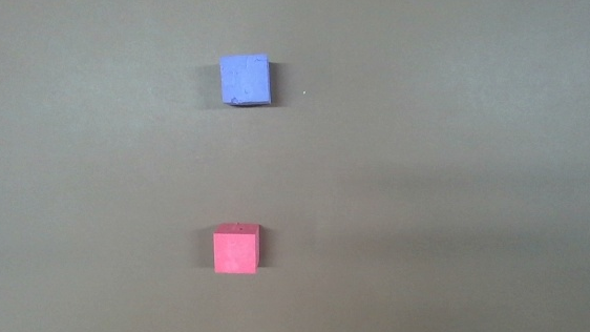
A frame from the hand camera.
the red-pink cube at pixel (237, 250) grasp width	2.6 in
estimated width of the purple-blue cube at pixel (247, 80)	2.5 in
